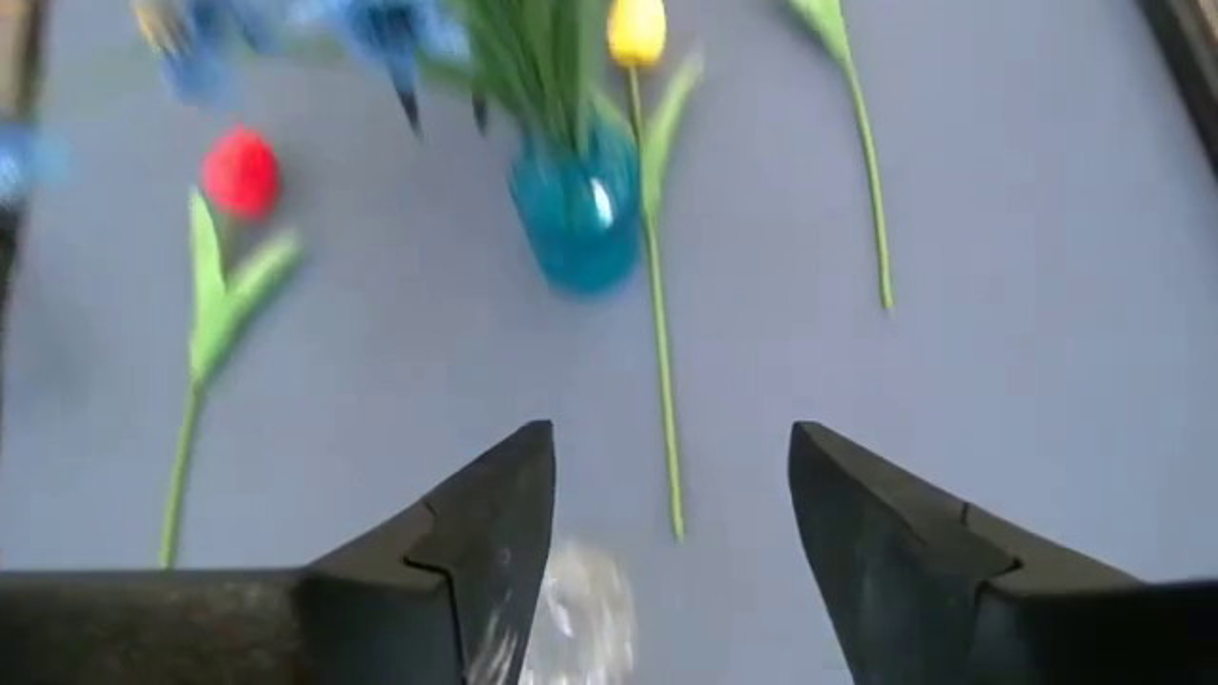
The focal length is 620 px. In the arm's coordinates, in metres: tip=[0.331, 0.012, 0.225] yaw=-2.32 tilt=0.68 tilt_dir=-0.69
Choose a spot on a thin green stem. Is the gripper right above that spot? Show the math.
Thin green stem: at (172, 526)
Where the gripper would land: (661, 515)
Gap right in the image ≈ -0.263 m
Gap up in the image ≈ -0.007 m
Image right, in the arm's axes = (cos(yaw), sin(yaw)) = (cos(-2.32), sin(-2.32)) = (-0.681, -0.732)
Image up, in the arm's axes = (-sin(yaw), cos(yaw)) = (0.732, -0.681)
Move = gap right × image right + gap up × image up = -0.263 × (-0.681, -0.732) + (-0.007) × (0.732, -0.681) = (0.174, 0.197) m
Goal = tip + move = (0.331, 0.012) + (0.174, 0.197) = (0.505, 0.209) m
Length of the move = √(0.174² + 0.197²) = 0.263 m
Lined up (within 0.02 m)? 0.263 ≥ 0.02, so no
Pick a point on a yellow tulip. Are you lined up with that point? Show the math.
Yellow tulip: at (644, 39)
Where the gripper would land: (661, 515)
Gap right in the image ≈ -0.005 m
Gap up in the image ≈ 0.282 m
Image right, in the arm's axes = (cos(yaw), sin(yaw)) = (cos(-2.32), sin(-2.32)) = (-0.681, -0.732)
Image up, in the arm's axes = (-sin(yaw), cos(yaw)) = (0.732, -0.681)
Move = gap right × image right + gap up × image up = -0.005 × (-0.681, -0.732) + 0.282 × (0.732, -0.681) = (0.210, -0.188) m
Goal = tip + move = (0.331, 0.012) + (0.210, -0.188) = (0.541, -0.176) m
Length of the move = √(0.210² + (-0.188)²) = 0.282 m
Lined up (within 0.02 m)? 0.282 ≥ 0.02, so no
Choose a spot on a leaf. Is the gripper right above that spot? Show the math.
Leaf: at (667, 117)
Where the gripper would land: (661, 515)
Gap right in the image ≈ 0.008 m
Gap up in the image ≈ 0.238 m
Image right, in the arm's axes = (cos(yaw), sin(yaw)) = (cos(-2.32), sin(-2.32)) = (-0.681, -0.732)
Image up, in the arm's axes = (-sin(yaw), cos(yaw)) = (0.732, -0.681)
Move = gap right × image right + gap up × image up = 0.008 × (-0.681, -0.732) + 0.238 × (0.732, -0.681) = (0.169, -0.168) m
Goal = tip + move = (0.331, 0.012) + (0.169, -0.168) = (0.500, -0.156) m
Length of the move = √(0.169² + (-0.168)²) = 0.238 m
Lined up (within 0.02 m)? 0.238 ≥ 0.02, so no
